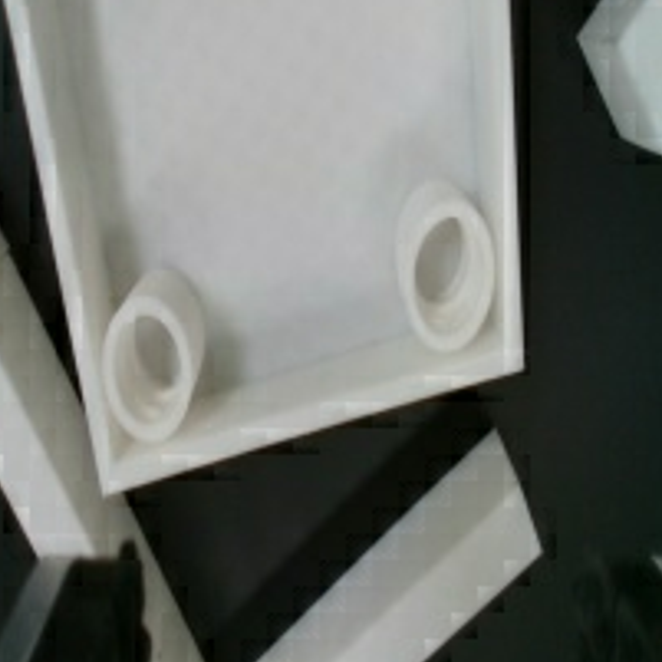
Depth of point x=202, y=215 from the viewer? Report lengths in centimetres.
21.2
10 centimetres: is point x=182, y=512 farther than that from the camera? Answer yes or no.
Yes
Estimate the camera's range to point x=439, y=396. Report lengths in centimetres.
22.9
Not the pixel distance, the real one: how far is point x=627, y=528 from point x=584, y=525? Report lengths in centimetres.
2.0
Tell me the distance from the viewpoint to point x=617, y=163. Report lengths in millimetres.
214
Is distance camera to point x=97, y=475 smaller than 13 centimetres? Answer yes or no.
No
